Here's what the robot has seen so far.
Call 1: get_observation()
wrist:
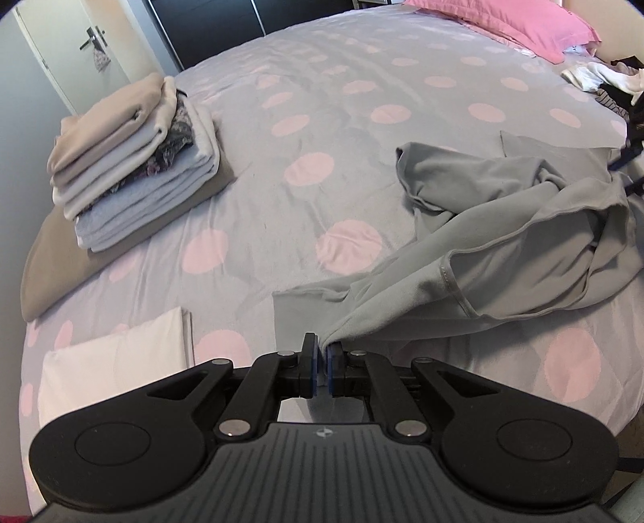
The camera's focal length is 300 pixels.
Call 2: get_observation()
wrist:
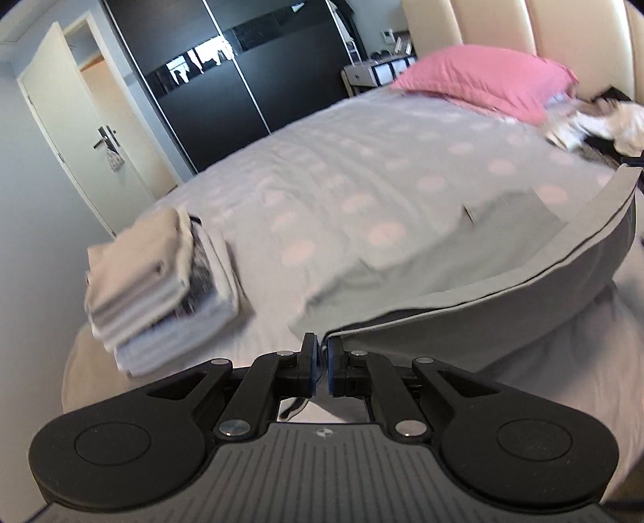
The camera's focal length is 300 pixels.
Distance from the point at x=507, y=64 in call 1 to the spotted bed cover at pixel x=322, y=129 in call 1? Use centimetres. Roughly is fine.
Roughly 55 cm.

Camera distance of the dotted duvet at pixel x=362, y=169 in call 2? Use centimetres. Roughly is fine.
I'd say 76 cm.

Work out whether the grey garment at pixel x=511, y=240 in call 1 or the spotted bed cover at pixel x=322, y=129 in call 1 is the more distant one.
The spotted bed cover sits farther back.

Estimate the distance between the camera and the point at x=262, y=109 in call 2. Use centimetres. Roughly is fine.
That's 207 cm.

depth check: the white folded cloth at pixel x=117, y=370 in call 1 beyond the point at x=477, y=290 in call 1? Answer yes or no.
Yes

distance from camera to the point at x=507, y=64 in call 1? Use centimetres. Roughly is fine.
Around 52 cm.

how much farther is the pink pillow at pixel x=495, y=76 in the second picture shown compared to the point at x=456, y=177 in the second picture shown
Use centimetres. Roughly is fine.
Depth difference is 15 cm.

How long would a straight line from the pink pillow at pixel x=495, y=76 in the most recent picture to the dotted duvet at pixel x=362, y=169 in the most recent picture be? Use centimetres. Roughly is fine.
Just about 62 cm.

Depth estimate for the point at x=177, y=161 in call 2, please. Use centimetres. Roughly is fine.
About 205 cm from the camera.

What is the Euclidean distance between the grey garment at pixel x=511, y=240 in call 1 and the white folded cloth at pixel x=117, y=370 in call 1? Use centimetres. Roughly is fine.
approx 41 cm

